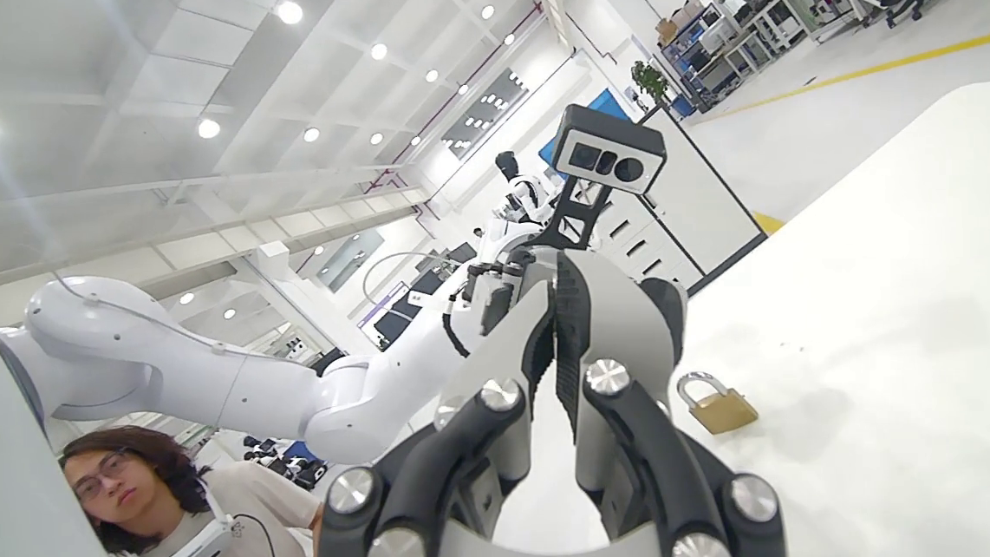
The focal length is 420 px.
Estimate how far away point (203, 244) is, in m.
4.565
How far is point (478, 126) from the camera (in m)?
6.060
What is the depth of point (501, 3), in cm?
527.6
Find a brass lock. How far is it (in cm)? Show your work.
Location: (715, 403)
Endpoints: (697, 420), (729, 388)
Size in pixels = √((729 - 697)² + (420 - 388)²) = 45 px
True size ≈ 3.9 cm
Depth = focal length · true size / size in pixels = 420 · 3.9 / 45 = 36.4 cm
